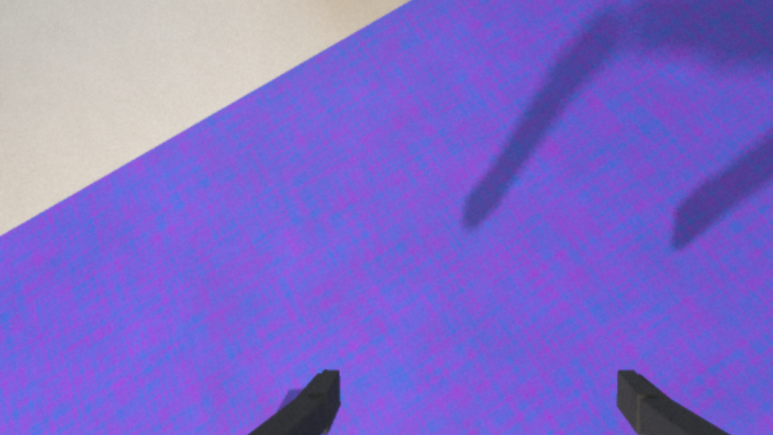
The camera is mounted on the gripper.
Prompt: In the left-right direction, how far is the surface at (x=736, y=234) from the fingers (m)? Format: JSON Use signs: + is right.
Response: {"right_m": 0.123}

Prompt: In the left-right direction, how far is the surface at (x=509, y=192) from the fingers (m)? Format: JSON Use signs: + is right.
Response: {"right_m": 0.022}

Prompt: In the left-right direction, how far is the surface at (x=388, y=243) from the fingers (m)? Format: JSON Positive means right.
Response: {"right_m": -0.039}

Prompt: In the eye-in-hand camera, how far vertically is the surface at (x=388, y=243) from the gripper's approach line (m)? Format: JSON Use signs: + is down.
Response: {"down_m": -0.036}

Prompt: Would the gripper still be short of the surface at (x=736, y=234) after advancing 0.028 m in the direction it points? Format: JSON
Response: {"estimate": true}

